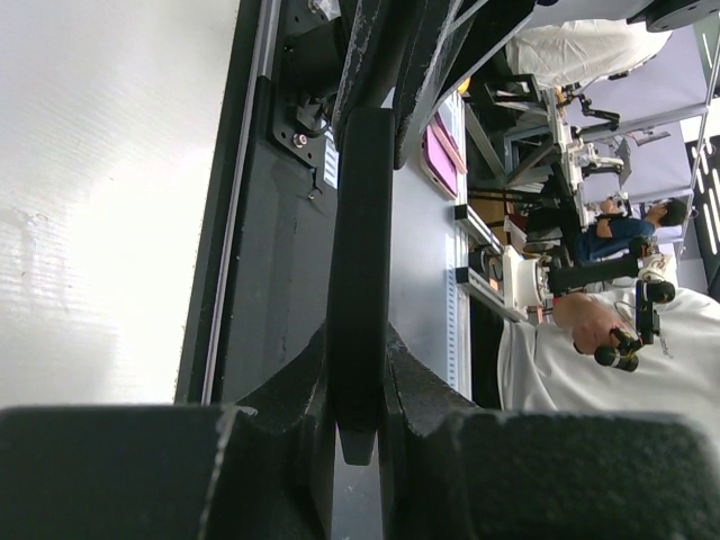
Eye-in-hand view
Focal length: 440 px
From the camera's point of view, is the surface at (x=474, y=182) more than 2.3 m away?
Yes.
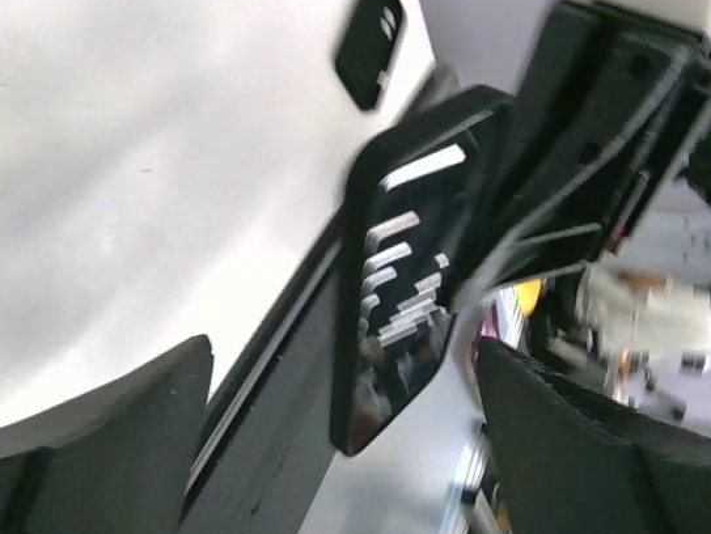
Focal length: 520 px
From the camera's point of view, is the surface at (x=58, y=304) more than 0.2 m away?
Yes.
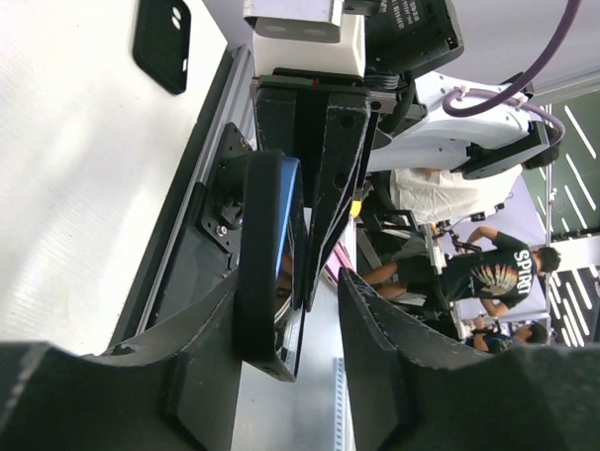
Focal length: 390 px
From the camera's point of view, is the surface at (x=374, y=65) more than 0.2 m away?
Yes.
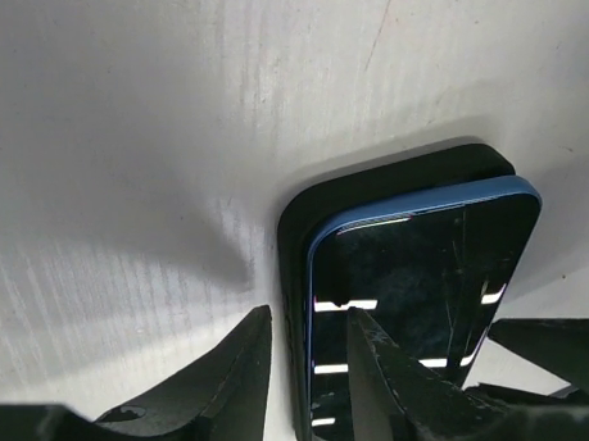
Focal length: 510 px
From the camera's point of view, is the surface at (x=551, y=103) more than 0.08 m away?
Yes.
